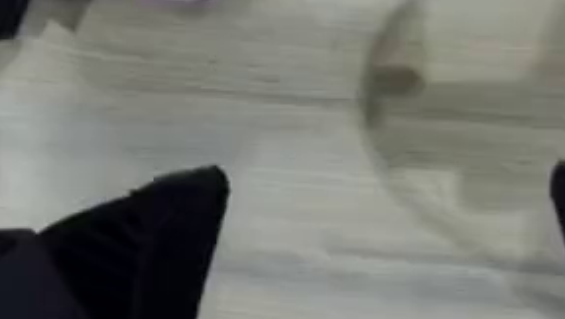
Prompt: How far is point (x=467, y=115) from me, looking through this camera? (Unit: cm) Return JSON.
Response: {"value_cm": 40.9}

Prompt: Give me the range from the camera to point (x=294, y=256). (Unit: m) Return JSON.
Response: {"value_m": 0.452}

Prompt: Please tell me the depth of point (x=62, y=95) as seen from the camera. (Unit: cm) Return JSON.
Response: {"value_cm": 46.6}

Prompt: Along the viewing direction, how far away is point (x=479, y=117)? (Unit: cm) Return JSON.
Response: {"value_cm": 40.7}

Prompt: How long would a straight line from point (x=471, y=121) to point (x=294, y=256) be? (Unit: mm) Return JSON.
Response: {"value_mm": 138}

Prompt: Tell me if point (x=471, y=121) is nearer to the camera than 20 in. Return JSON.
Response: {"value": true}

